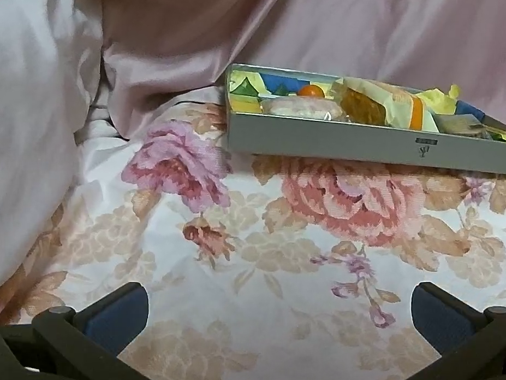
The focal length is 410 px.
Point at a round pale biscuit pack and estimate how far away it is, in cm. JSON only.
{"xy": [300, 107], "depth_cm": 37.0}
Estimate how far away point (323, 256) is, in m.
0.350
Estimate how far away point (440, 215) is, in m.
0.413
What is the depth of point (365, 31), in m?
0.640
